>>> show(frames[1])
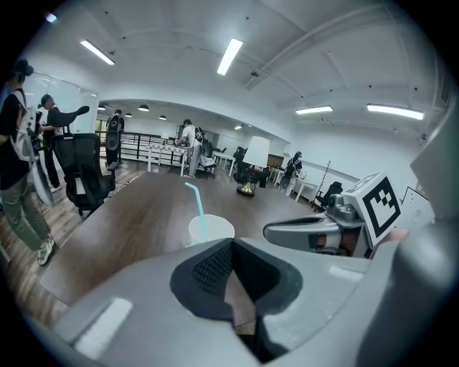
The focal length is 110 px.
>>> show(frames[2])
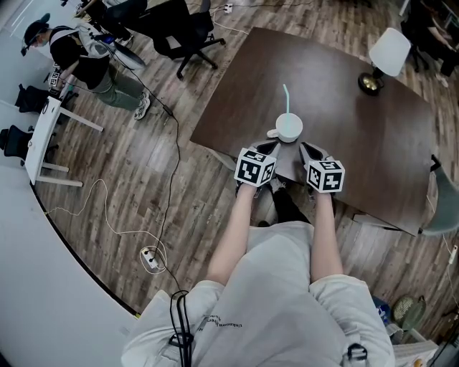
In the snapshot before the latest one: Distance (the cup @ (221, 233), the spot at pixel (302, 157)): 4.92 m
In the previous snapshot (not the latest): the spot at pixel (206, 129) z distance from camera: 4.39 m
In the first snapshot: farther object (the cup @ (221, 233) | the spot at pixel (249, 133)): The spot at pixel (249, 133)
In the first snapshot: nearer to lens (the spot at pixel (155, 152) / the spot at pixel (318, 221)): The spot at pixel (318, 221)
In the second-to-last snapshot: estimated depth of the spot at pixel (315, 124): 3.32 m
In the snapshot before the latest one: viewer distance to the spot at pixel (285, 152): 4.78 m
